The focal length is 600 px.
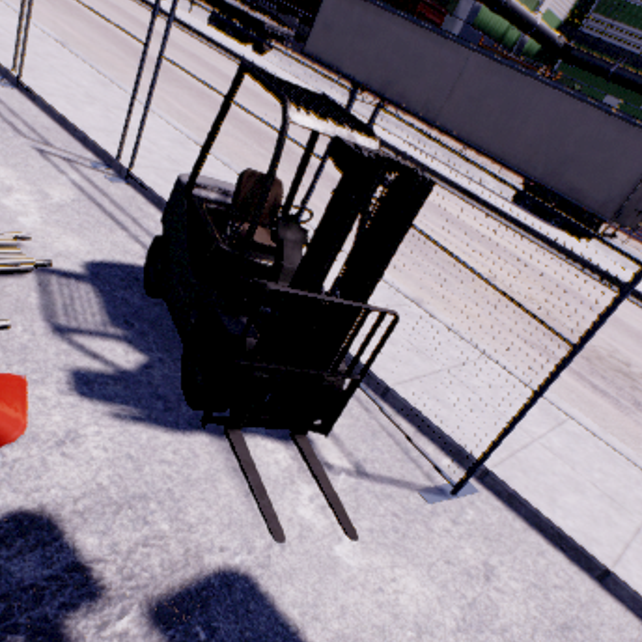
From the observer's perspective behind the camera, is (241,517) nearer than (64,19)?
Yes

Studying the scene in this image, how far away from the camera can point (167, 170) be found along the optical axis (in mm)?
9100

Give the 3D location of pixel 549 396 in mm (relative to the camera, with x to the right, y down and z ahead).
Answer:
(2812, 1032, 7998)

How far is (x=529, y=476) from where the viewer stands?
5.93 meters

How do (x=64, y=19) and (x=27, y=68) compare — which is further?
(x=64, y=19)

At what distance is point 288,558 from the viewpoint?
373 cm

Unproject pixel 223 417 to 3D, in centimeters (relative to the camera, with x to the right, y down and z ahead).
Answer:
(-76, 75, 445)

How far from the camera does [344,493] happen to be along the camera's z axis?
461 centimetres

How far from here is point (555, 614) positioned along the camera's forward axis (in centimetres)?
452

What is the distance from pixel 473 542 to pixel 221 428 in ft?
7.37

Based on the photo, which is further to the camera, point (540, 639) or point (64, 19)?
point (64, 19)

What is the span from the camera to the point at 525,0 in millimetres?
44903

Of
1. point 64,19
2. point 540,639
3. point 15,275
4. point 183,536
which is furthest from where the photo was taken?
point 64,19

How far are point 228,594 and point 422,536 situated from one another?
74.2 inches

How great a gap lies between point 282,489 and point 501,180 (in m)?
2.98

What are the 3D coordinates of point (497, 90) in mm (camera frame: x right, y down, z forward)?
(5911, -7763, 24100)

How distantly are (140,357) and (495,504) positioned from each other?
135 inches

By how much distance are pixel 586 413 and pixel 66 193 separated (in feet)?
24.8

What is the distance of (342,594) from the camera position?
12.1 ft

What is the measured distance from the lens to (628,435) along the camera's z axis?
29.3ft

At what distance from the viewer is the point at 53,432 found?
146 inches

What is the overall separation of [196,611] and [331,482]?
5.92 ft

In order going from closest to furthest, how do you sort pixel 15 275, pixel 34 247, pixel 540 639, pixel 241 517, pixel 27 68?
pixel 241 517, pixel 540 639, pixel 15 275, pixel 34 247, pixel 27 68
